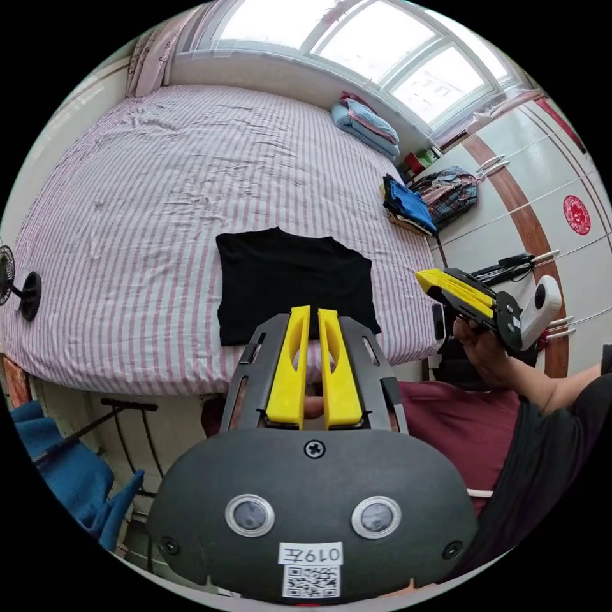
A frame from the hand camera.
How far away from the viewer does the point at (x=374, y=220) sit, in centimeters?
It's about 85.6cm away.

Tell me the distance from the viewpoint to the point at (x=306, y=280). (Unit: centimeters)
Around 60.2cm.

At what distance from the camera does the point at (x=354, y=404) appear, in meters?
Approximately 0.067m.

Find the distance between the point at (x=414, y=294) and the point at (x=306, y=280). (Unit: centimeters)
My estimate is 61.5cm.

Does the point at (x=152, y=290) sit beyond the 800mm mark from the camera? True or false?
false

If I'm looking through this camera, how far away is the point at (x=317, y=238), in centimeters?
Its depth is about 66.9cm.

